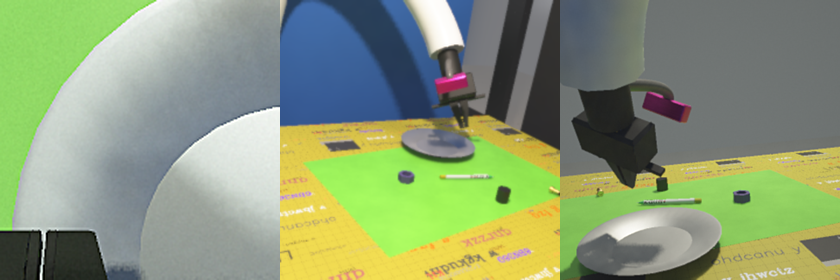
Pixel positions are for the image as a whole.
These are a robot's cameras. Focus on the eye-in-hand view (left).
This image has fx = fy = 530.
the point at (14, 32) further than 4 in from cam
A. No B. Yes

B

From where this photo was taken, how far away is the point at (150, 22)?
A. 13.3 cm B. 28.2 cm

A

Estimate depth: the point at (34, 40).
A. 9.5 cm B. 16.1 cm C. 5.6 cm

B

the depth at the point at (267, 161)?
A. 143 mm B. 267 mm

A

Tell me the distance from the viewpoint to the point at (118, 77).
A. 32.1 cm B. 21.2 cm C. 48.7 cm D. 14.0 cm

D

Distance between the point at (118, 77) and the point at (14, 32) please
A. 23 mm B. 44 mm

B

